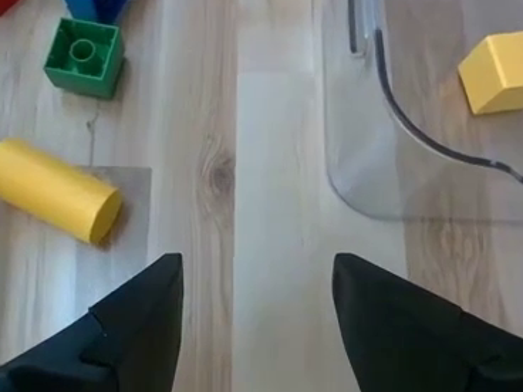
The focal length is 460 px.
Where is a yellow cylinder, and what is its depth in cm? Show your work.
Position in the image: (50, 191)
Edge pixels: (37, 217), (64, 162)
Size in the image = sqrt((64 - 37)**2 + (217 - 162)**2) = 61 px
True size ~ 2.9 cm
Depth = focal length * true size / size in the image = 460 * 2.9 / 61 = 21.9 cm
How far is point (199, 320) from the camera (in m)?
0.228
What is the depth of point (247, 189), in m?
0.246
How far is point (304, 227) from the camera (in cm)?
24.1
